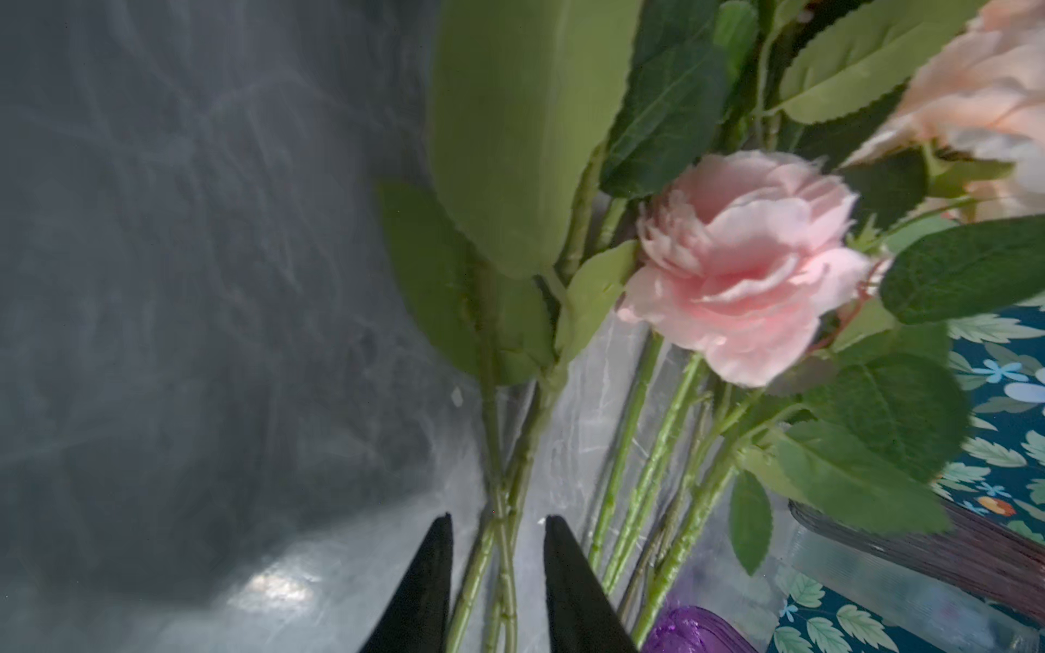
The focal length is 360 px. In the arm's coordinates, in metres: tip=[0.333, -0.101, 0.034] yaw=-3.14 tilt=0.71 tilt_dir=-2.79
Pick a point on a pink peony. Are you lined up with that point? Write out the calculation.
Pink peony: pixel (741, 266)
Spot straight below the gripper: (498, 541)
Gap right in the picture ≈ 0.068 m
Gap up in the picture ≈ 0.063 m
Picture right, in the arm's axes = (cos(yaw), sin(yaw)) = (cos(-3.14), sin(-3.14)) = (-1.000, -0.002)
Picture up, in the arm's axes = (-sin(yaw), cos(yaw)) = (0.002, -1.000)
Move = gap right × picture right + gap up × picture up = 0.068 × (-1.000, -0.002) + 0.063 × (0.002, -1.000) = (-0.068, -0.063) m
New position = tip + move = (0.333, -0.101) + (-0.068, -0.063) = (0.265, -0.164) m
Distance to move = √((-0.068)² + (-0.063)²) = 0.093 m
Lined up (within 0.02 m)? 0.093 ≥ 0.02, so no
